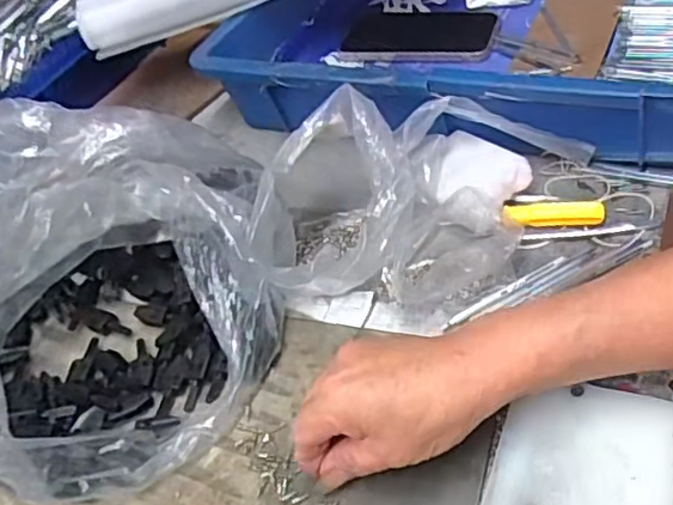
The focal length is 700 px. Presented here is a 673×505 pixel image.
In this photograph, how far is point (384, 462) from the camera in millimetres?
346

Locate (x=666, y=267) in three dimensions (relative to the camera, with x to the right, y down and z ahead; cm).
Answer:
(16.0, 0.8, 31.5)

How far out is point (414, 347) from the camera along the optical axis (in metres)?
0.350

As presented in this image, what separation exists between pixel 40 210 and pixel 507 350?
0.924 feet

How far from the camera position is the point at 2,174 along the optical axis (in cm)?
46.7

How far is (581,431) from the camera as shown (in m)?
0.349

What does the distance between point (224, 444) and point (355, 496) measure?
8.9cm

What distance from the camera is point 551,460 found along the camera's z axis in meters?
0.345

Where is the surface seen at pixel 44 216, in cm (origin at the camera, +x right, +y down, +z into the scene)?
(-15.8, -2.2, 45.0)

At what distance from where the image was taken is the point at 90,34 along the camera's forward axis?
23.87 inches

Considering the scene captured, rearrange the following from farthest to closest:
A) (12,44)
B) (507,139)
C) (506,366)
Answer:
(12,44), (507,139), (506,366)

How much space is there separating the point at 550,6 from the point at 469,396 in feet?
1.415

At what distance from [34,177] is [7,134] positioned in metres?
0.029

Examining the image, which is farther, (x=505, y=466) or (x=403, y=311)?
(x=403, y=311)

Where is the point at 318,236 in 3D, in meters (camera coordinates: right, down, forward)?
(-0.008, -0.012, 0.521)

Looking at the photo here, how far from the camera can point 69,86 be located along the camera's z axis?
714 mm

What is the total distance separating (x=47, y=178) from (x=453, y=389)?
0.290m

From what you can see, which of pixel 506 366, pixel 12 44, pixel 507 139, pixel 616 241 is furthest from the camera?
pixel 12 44

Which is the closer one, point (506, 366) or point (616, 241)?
point (506, 366)

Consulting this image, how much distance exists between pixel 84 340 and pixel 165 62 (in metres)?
0.318

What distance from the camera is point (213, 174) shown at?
1.664 feet

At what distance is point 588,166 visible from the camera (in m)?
0.482
